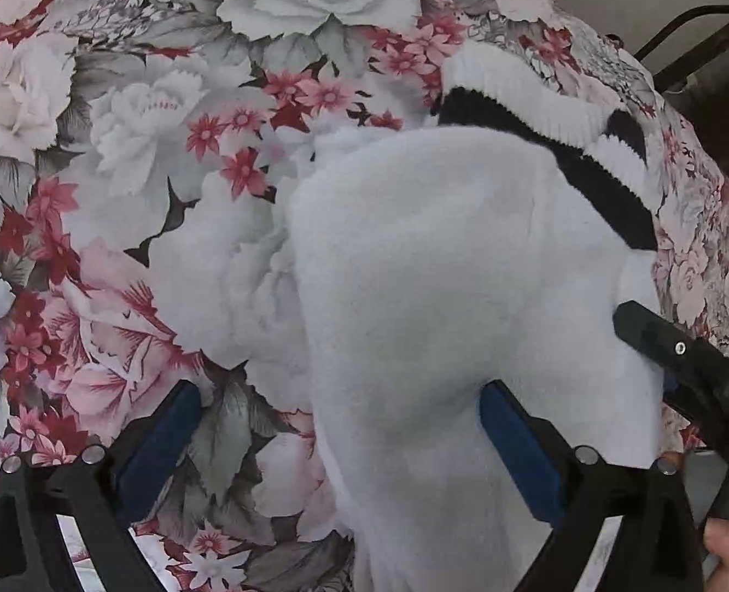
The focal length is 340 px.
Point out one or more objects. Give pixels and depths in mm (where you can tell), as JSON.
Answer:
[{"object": "white sock", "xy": [443, 281], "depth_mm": 95}, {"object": "black-and-white striped cuff", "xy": [579, 150]}]

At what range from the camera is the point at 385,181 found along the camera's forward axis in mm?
89

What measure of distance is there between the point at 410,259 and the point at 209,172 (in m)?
0.071

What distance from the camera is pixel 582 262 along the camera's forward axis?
119 millimetres

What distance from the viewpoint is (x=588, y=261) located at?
0.119m

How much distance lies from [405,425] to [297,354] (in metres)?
0.041

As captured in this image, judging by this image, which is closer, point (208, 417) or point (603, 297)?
point (208, 417)

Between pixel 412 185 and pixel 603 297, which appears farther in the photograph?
pixel 603 297

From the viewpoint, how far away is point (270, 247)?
104 mm

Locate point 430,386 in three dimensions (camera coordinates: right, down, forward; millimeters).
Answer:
(20, 27, 97)

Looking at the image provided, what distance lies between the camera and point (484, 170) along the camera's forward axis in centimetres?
9.7

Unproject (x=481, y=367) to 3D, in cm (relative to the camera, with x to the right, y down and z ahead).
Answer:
(3.9, 2.3, 10.4)

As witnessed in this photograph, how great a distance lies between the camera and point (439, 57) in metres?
0.134

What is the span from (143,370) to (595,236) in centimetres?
18.1

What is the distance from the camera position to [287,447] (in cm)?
11.0

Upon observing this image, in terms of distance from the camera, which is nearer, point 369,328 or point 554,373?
point 369,328

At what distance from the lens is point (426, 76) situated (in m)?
0.133

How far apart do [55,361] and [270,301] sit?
0.277 ft
